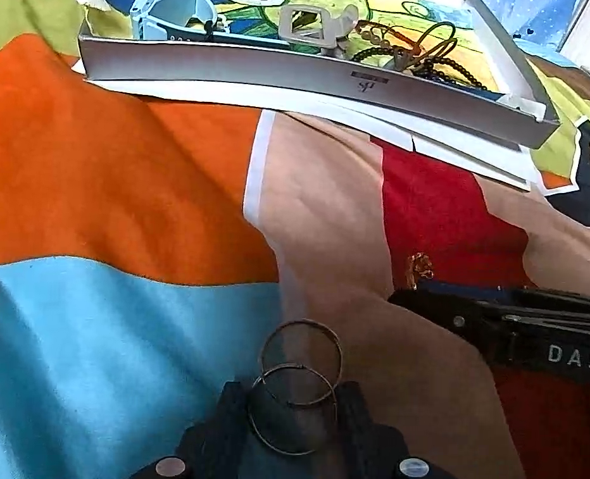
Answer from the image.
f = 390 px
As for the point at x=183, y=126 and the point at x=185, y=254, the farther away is the point at x=183, y=126.
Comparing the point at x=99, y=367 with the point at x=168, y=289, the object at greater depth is the point at x=168, y=289.
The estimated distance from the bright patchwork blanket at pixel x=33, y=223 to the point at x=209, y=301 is 7.7 cm.
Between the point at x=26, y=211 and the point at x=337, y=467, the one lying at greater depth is the point at x=26, y=211.
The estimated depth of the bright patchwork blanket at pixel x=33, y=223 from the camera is 12.6 cm.
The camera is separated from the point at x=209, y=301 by 13.0 cm.
